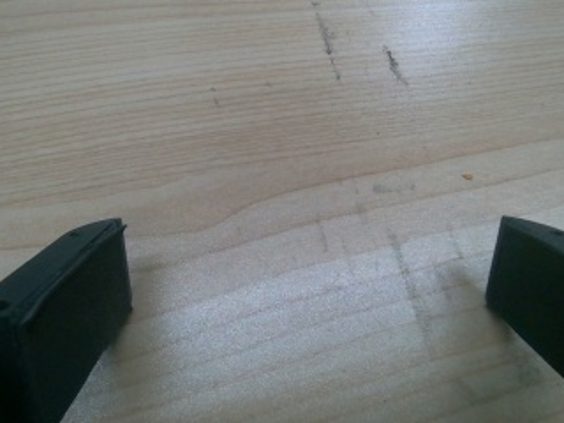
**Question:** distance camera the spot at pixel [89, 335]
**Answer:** 2.7 in.

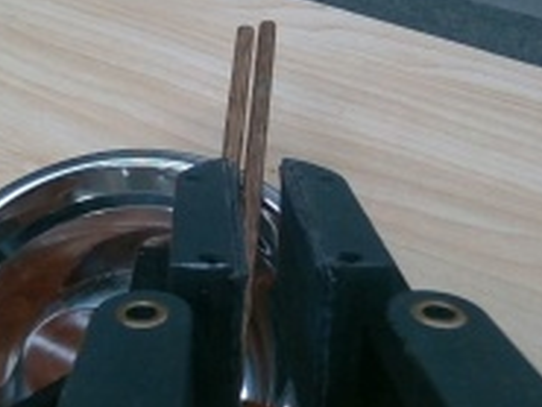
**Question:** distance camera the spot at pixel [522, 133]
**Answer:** 11.8 in.

